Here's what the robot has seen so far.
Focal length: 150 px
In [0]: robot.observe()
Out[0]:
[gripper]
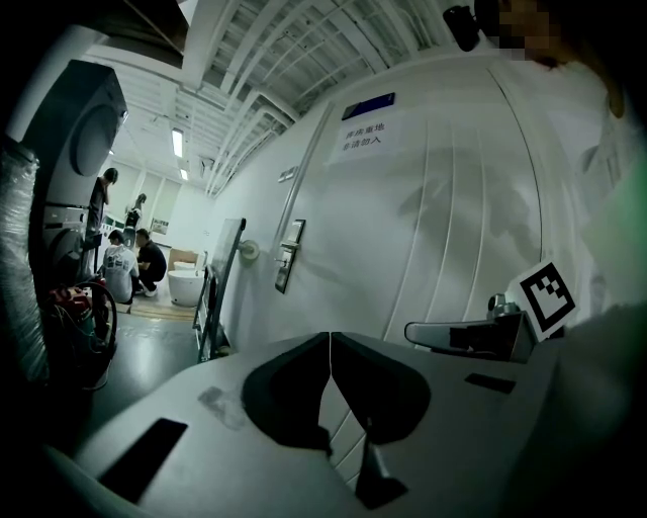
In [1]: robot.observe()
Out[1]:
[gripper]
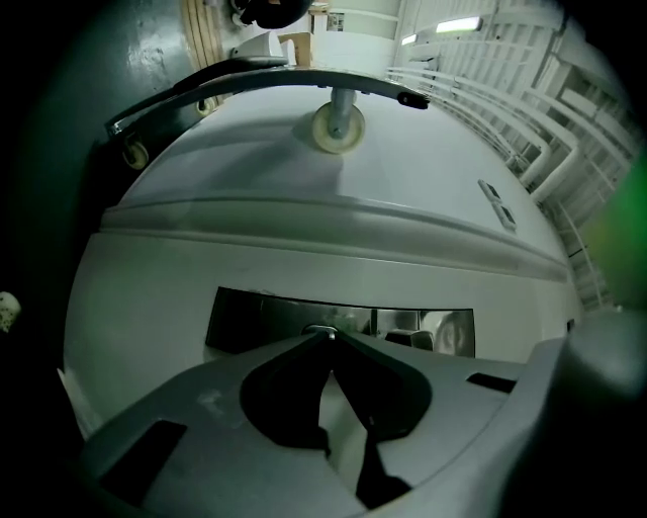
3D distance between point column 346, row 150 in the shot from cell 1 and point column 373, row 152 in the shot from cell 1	9.3 centimeters
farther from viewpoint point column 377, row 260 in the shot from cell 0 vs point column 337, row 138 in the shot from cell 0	Point column 337, row 138 in the shot from cell 0
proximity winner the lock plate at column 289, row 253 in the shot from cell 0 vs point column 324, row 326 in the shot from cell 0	Point column 324, row 326 in the shot from cell 0
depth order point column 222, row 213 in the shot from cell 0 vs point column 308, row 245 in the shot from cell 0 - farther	Point column 222, row 213 in the shot from cell 0
